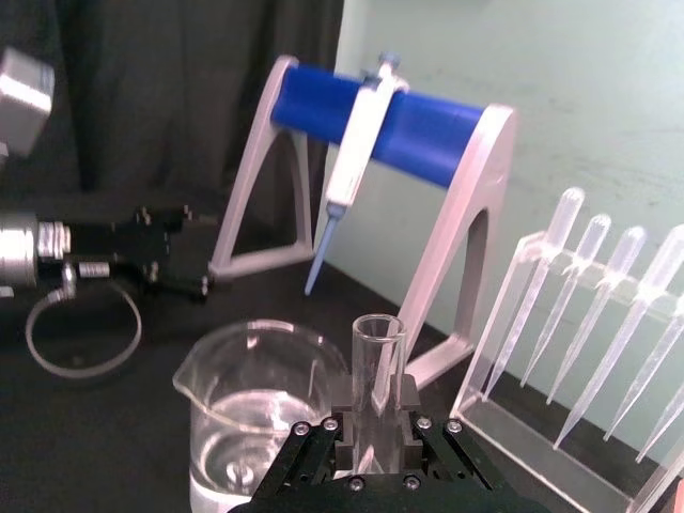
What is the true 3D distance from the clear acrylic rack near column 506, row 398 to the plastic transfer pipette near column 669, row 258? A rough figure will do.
about 0.23 m

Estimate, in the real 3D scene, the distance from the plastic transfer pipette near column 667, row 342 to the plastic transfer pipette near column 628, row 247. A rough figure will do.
about 0.07 m

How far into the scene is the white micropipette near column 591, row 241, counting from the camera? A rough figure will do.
about 0.30 m

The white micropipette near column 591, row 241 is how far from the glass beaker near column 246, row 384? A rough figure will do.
about 0.27 m

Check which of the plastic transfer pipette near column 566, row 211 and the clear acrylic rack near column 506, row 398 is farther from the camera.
the clear acrylic rack

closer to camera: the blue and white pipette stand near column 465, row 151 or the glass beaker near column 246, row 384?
the glass beaker

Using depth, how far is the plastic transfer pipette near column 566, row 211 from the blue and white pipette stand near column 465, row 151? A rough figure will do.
about 0.09 m

